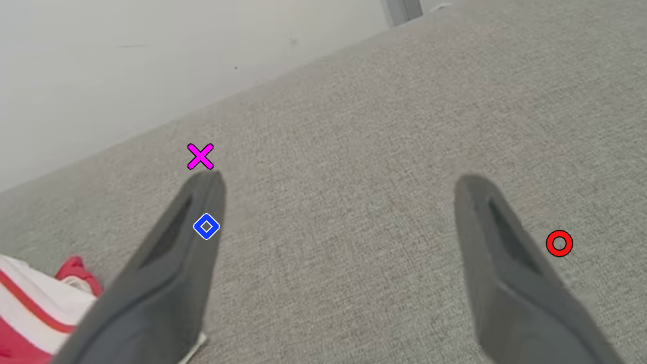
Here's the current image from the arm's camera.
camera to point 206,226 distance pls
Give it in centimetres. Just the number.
9.8
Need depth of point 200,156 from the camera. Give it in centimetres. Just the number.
36.1
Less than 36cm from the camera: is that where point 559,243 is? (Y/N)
Y
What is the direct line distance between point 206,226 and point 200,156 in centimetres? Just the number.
27.0
